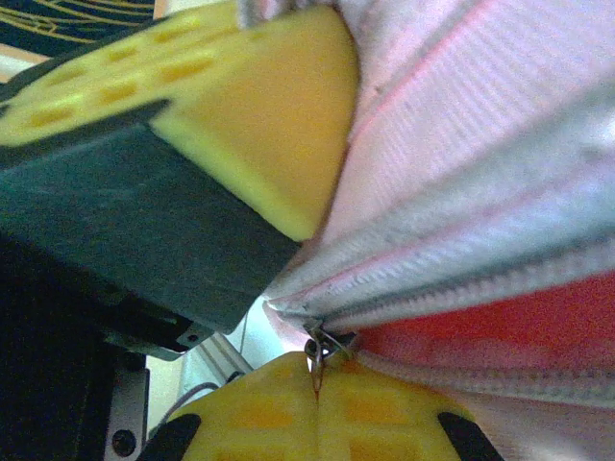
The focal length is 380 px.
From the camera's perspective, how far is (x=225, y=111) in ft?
0.176

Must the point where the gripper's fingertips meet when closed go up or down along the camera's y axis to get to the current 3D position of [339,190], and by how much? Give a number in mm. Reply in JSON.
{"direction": "up", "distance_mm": 43}

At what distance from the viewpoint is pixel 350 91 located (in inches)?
2.74

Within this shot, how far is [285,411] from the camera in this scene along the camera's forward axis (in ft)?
0.219

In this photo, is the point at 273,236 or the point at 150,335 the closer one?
the point at 273,236

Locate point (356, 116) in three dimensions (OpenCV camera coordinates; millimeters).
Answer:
(9, -22, 71)

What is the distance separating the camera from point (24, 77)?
81 millimetres

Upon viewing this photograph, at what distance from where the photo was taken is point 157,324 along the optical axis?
9.4 centimetres

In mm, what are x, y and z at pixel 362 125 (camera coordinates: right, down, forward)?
(10, -20, 69)

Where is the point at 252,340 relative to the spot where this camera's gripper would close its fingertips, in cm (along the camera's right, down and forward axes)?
(-6.8, 9.2, 36.1)

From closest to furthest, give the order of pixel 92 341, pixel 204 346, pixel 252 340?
pixel 92 341 → pixel 252 340 → pixel 204 346

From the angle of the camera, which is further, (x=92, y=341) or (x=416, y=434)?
(x=92, y=341)

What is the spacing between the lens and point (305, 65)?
62 mm

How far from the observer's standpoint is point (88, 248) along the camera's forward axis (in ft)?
0.199

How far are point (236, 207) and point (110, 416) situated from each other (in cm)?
5.5

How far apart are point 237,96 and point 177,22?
0.129ft

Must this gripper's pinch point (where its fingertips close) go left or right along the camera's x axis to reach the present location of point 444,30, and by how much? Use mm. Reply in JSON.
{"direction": "right", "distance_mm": 18}

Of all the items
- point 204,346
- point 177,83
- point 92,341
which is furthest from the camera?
point 204,346

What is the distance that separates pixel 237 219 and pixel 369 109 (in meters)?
0.031

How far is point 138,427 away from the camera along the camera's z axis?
86 millimetres

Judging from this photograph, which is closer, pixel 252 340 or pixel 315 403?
pixel 315 403

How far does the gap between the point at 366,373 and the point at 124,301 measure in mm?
57

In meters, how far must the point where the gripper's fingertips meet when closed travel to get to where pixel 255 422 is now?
0.030

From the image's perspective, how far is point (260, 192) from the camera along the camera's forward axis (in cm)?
6.1

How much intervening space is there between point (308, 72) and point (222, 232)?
3.0cm

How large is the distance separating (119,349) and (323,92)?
0.244 ft

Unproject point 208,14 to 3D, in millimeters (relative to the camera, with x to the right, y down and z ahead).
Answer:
(-20, -45, 77)
